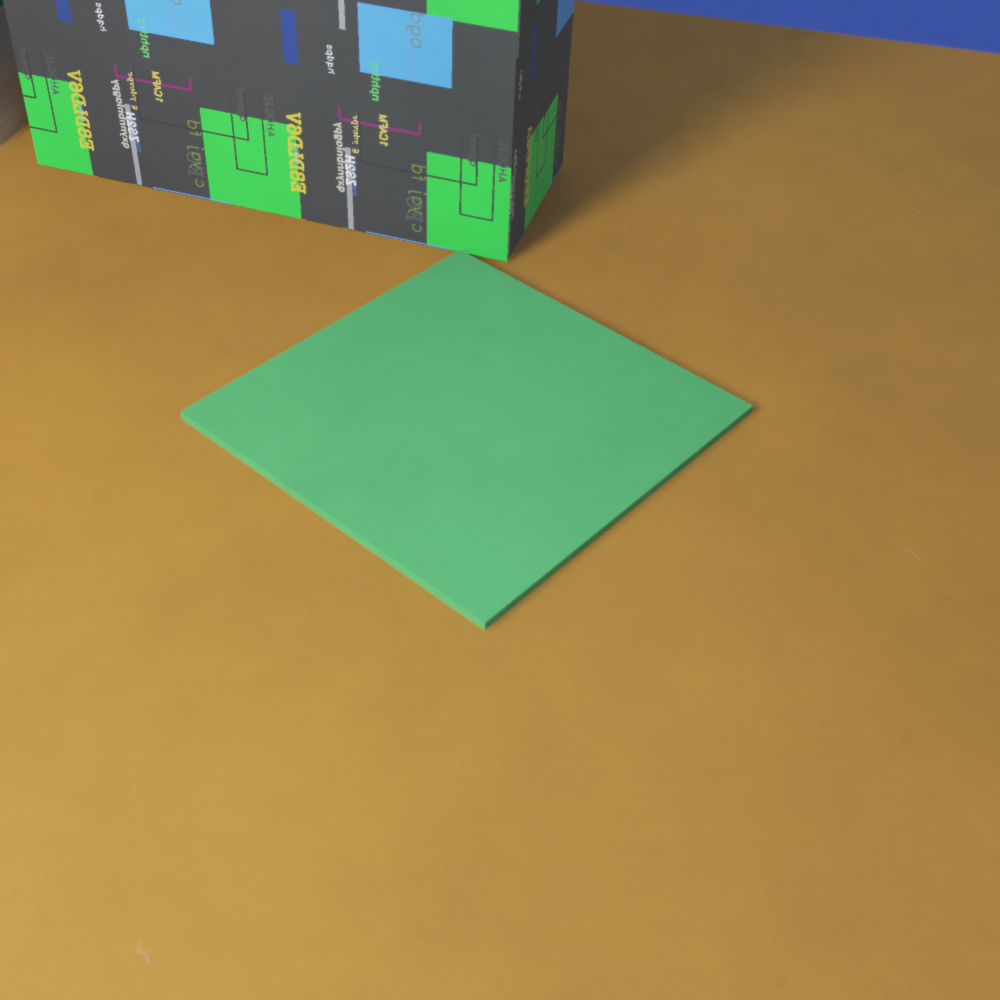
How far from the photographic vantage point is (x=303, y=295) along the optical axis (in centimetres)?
40.3

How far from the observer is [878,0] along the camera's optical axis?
206.7 centimetres

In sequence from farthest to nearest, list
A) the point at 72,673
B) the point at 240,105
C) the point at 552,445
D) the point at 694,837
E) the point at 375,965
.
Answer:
the point at 240,105 > the point at 552,445 > the point at 72,673 > the point at 694,837 > the point at 375,965

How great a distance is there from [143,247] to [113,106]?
0.046 meters

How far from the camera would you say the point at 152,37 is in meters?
0.405

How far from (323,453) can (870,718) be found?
14.6cm

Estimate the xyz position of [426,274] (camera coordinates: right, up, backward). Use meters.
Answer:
(-0.021, 0.066, -0.409)

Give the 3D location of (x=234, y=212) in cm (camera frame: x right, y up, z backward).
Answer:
(-8.3, 8.9, -43.4)

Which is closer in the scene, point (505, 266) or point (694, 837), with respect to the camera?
point (694, 837)

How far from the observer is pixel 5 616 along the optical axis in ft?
1.018

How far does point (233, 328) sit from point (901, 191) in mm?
223

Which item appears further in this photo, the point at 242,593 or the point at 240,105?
the point at 240,105

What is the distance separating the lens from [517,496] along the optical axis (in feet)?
1.118

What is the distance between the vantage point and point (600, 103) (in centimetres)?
49.5

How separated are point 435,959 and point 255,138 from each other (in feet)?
0.850

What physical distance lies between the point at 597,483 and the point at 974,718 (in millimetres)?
103

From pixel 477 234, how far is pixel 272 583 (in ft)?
0.472

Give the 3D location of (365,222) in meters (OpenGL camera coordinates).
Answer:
(-0.041, 0.084, -0.425)

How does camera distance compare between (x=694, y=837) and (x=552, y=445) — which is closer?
(x=694, y=837)

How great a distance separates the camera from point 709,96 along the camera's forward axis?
0.502m

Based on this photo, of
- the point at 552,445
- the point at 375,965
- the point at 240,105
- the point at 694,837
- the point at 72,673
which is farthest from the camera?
the point at 240,105

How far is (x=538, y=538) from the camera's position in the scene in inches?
13.01

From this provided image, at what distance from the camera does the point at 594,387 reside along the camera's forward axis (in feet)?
1.223
